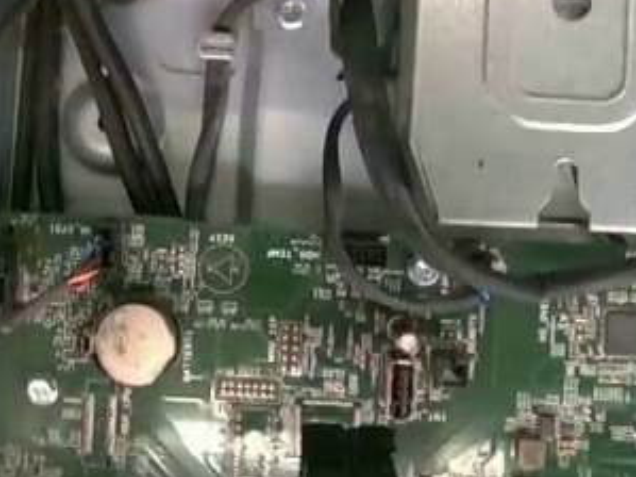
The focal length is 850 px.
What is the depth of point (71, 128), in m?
0.23
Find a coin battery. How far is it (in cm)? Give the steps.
Position in the image: (135, 341)
Edges: (104, 373), (163, 314)
Size in the image = √((163 - 104)² + (373 - 314)²) = 83 px
Actual size ≈ 2.0 cm
Distance from the camera = focal length · actual size / size in the image = 850 · 2.0 / 83 = 20.5 cm
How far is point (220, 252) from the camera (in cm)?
21.3
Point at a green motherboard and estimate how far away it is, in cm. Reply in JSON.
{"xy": [626, 350], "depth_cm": 21.1}
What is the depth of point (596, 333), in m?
0.21
